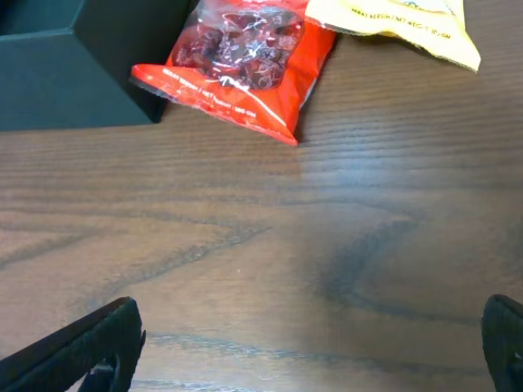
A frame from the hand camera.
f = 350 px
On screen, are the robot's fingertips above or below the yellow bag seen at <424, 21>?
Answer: In the image, the robot's fingertips are below the yellow bag seen at <424, 21>.
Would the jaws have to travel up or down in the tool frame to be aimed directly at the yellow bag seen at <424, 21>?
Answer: Move the gripper up.
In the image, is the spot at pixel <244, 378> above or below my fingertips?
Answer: The spot at pixel <244, 378> appears below the fingertips in the image.
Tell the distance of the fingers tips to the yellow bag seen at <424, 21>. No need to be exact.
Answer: The gap is 19 centimeters.
